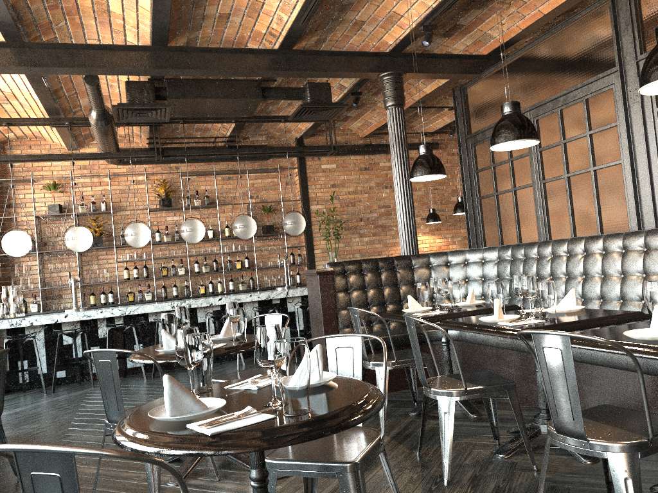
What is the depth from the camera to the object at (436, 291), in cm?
448.9
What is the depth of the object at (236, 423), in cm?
160.4
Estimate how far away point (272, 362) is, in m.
1.695
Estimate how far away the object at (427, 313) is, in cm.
411.3
